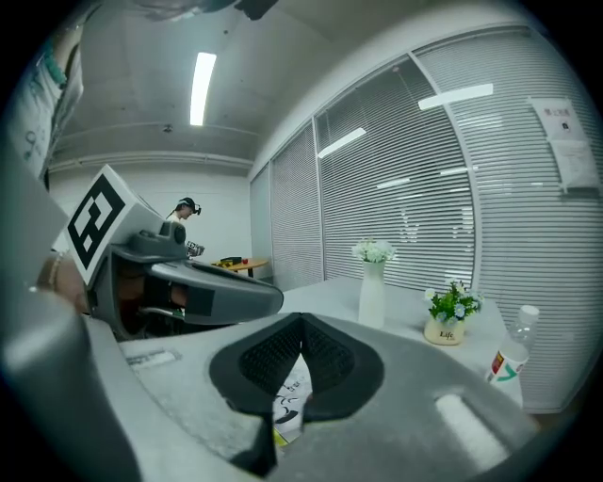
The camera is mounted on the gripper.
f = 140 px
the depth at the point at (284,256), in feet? 6.4 ft
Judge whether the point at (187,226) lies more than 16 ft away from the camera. No
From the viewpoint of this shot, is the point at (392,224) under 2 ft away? No
